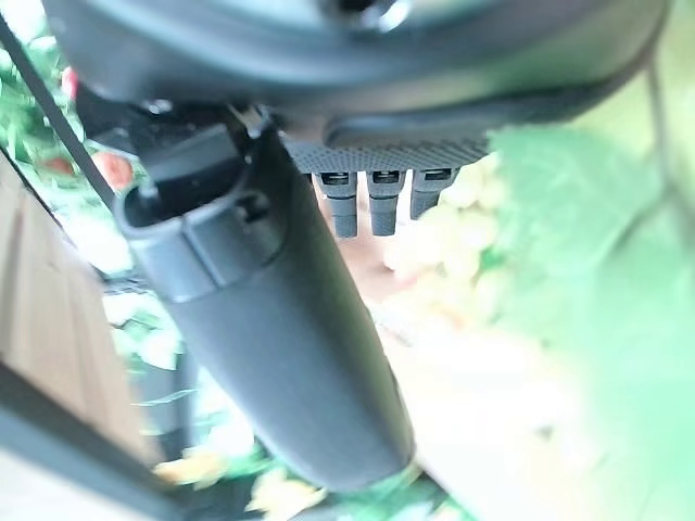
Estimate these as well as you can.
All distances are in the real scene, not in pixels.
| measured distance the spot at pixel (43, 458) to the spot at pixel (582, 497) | 27 cm |
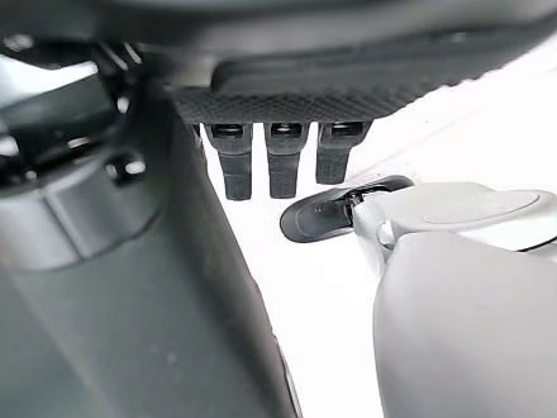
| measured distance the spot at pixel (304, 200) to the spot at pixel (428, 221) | 27 cm |
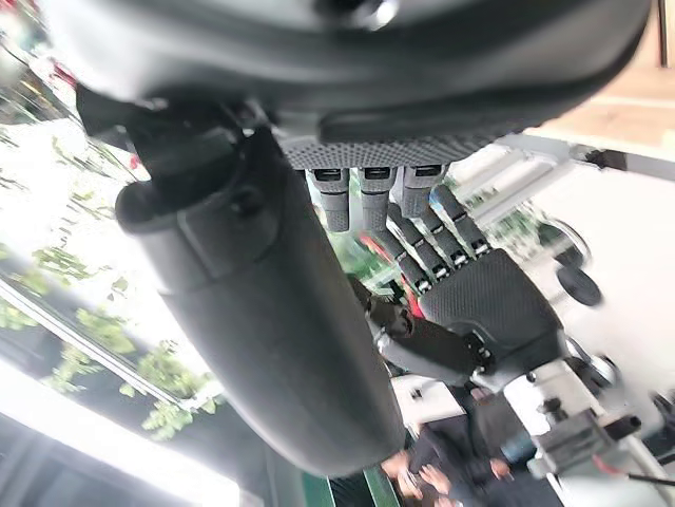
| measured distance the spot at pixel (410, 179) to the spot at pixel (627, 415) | 20 cm |
